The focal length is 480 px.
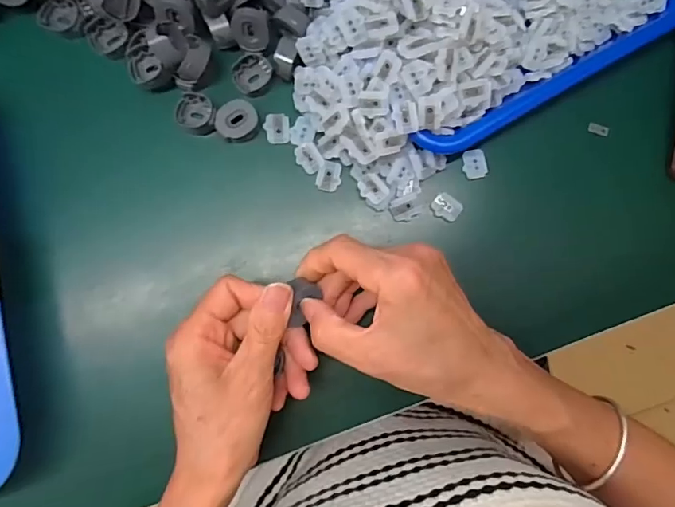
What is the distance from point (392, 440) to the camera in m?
0.342

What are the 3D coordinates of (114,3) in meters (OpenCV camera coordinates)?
(-0.143, -0.165, 0.332)

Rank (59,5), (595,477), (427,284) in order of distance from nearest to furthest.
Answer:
(427,284)
(595,477)
(59,5)

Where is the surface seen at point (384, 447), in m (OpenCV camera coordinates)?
(0.035, 0.134, 0.337)

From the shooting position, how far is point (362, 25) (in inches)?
12.31

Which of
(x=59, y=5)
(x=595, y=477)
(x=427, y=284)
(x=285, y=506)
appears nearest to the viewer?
(x=427, y=284)

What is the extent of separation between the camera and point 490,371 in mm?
260

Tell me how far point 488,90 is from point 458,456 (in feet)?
0.811

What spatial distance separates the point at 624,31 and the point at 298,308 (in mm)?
318

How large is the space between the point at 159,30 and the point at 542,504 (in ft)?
1.194

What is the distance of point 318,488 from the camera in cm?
32.3

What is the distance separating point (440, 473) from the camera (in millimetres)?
283

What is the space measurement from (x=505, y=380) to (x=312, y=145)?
20.3 centimetres

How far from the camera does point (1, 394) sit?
31.0 centimetres

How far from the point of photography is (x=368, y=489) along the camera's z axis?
29.5 centimetres

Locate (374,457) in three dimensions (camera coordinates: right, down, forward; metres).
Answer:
(0.028, 0.137, 0.329)

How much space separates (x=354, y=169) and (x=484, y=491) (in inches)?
8.69

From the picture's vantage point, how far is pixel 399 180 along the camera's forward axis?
34.3cm

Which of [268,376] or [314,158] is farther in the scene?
[314,158]

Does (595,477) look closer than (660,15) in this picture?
Yes

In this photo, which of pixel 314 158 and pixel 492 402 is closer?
pixel 492 402

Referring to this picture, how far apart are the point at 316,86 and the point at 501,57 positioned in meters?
0.132

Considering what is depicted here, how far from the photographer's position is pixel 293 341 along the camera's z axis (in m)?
0.297
